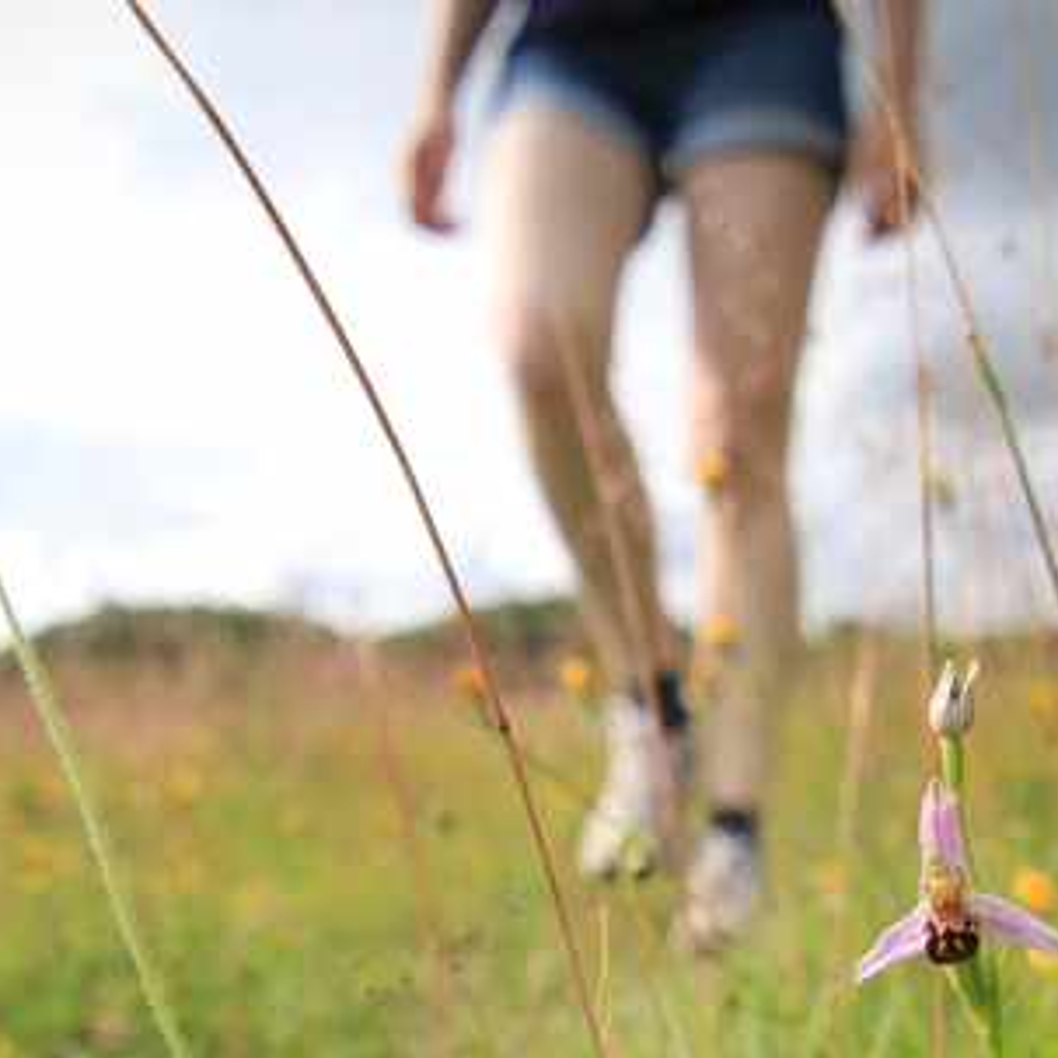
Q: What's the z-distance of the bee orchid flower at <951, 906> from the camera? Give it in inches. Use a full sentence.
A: The z-distance from the camera to the bee orchid flower at <951, 906> is 7.9 inches.
